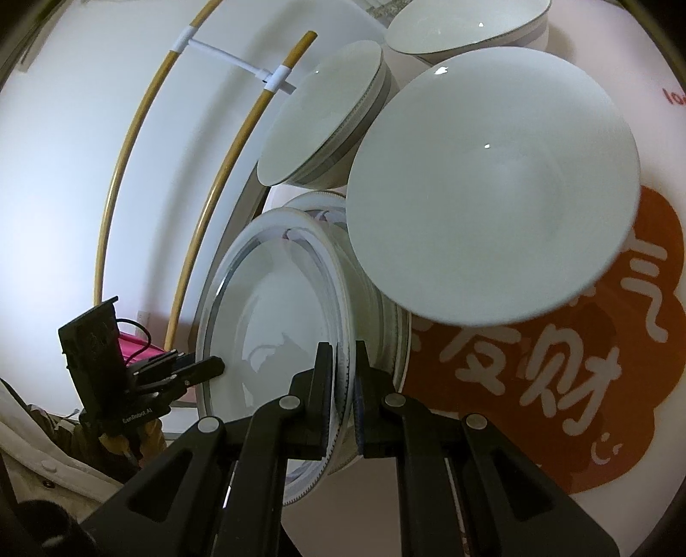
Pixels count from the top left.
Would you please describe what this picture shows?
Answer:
A black gripper is closed around the rim of a white plate, with white bowls and more plates nearby on a pale surface that has a reddish-brown printed patch with white Chinese characters, while another black gripper device is visible at the left.
How far would I have to move to get from the spot at (182, 120) to the held plate @ (275, 339) in a straight line?
Answer:
around 1360 mm
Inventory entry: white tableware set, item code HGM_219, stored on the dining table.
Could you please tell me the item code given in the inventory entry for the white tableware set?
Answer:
The item code given is HGM_219.
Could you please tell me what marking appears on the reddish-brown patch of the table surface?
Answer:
White Chinese characters and a small smiley face
Please report the distance between the lens and the spot at (263, 434).
Answer:
around 62 mm
What's the camera's distance to the held plate @ (275, 339)?
Answer:
around 171 mm
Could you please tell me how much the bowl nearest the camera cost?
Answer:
I'm afraid the photo doesn't show what the bowl cost.
is the spot at (182, 120) closer than 600 mm to the camera
(yes/no)
Answer:
no
